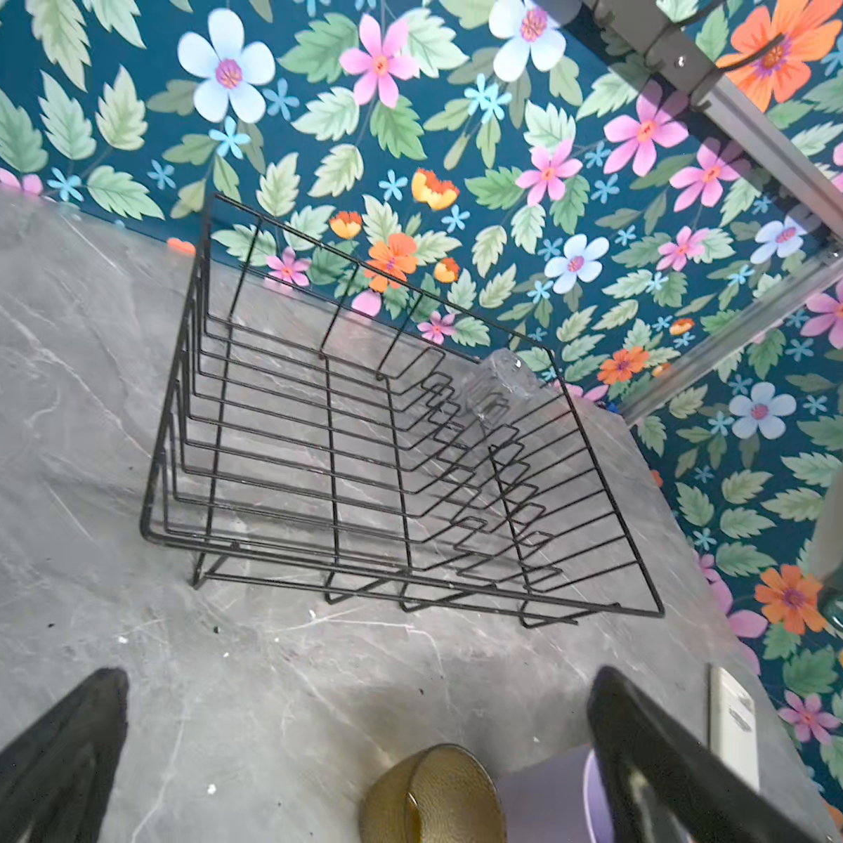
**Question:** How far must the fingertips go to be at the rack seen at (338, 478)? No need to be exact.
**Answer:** The separation between the fingertips and the rack measures 15 in.

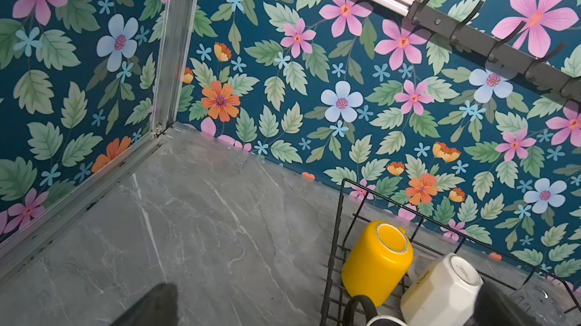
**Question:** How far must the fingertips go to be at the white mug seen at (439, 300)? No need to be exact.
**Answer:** The separation between the fingertips and the white mug seen at (439, 300) measures 16 in.

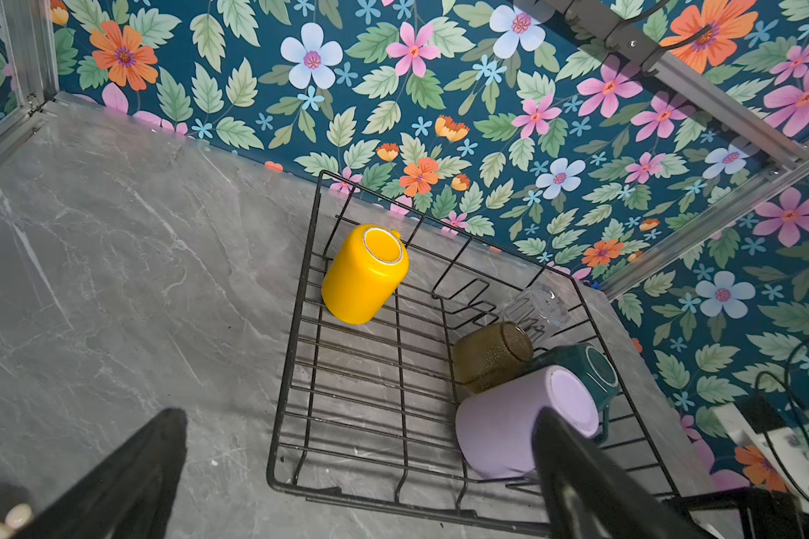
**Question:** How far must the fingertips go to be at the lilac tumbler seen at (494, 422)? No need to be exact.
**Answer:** The separation between the fingertips and the lilac tumbler measures 13 in.

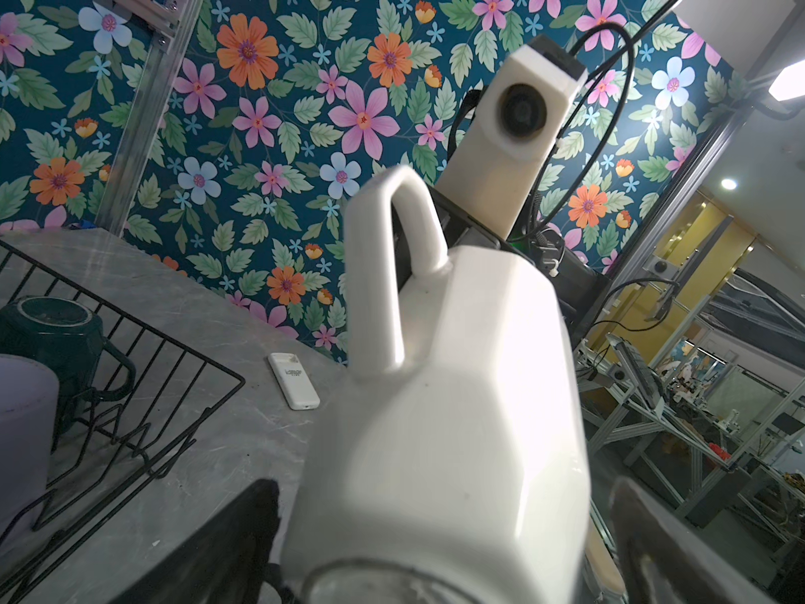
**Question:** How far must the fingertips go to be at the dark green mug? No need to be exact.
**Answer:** The separation between the fingertips and the dark green mug measures 16 in.

